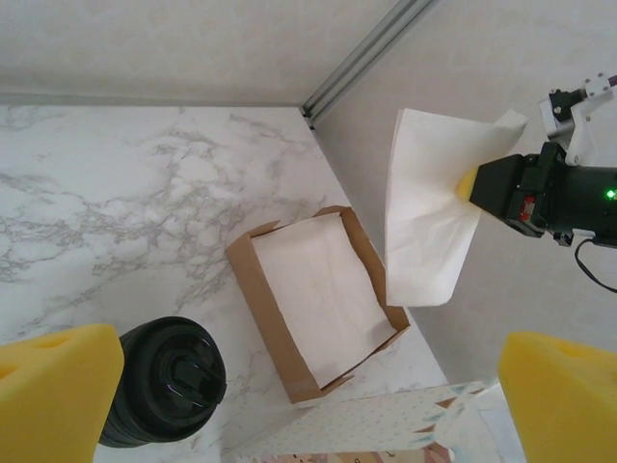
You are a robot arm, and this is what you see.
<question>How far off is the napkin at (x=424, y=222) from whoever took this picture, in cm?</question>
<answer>Roughly 38 cm.</answer>
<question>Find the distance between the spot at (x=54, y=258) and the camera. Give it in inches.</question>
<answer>14 in.</answer>
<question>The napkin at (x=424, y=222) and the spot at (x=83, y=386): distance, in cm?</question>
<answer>Just about 35 cm.</answer>
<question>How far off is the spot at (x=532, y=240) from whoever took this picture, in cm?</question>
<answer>The camera is 57 cm from the spot at (x=532, y=240).</answer>
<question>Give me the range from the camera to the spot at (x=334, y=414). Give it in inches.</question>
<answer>Maybe 14 in.</answer>
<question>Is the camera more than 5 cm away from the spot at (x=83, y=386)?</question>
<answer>Yes.</answer>
